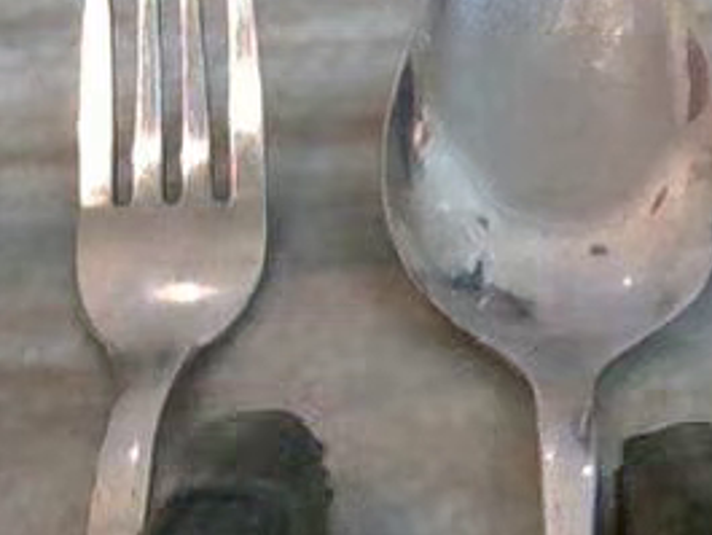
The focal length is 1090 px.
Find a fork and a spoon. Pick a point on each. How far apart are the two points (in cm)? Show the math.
Fork: pixel (170, 262), depth ≈ 11.9 cm
Spoon: pixel (560, 125), depth ≈ 12.5 cm
Gap across the image ≈ 4.7 cm
Depth gap = 12.5 - 11.9 = 0.6 cm
Straight-line distance = sqrt(gap across the image^2 + depth gap^2) = sqrt(4.7^2 + 0.6^2) = 4.7 cm
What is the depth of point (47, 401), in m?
0.110
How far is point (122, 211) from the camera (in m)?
0.123
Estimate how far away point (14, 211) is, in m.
0.127
